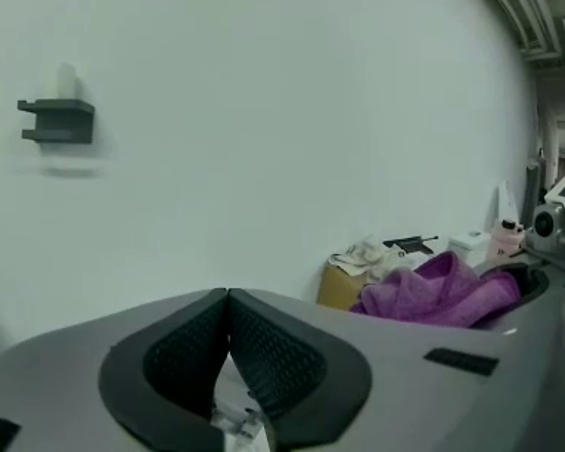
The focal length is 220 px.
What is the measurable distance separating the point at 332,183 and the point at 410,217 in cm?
47.3

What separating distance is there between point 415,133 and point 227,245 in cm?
83.7

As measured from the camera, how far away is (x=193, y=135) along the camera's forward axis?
492mm

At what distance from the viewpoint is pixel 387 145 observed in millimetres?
770

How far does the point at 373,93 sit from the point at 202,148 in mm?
611

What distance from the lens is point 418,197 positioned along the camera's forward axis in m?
0.935

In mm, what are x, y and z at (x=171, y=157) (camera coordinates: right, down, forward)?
(-273, -167, 487)

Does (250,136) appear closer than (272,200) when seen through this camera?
Yes

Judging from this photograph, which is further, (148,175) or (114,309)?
(114,309)

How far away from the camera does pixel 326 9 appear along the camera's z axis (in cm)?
52.0

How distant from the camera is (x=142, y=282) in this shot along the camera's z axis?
561 millimetres

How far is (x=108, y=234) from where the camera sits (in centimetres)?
47.8

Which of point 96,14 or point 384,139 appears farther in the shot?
point 384,139

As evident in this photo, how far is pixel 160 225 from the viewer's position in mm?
530

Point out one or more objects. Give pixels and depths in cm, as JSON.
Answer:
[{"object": "dark bracket", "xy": [59, 120], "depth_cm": 31.8}]

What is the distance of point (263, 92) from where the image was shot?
1.734 ft

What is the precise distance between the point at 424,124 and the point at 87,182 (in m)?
1.213

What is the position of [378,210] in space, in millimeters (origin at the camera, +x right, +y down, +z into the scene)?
(362, -50, 843)
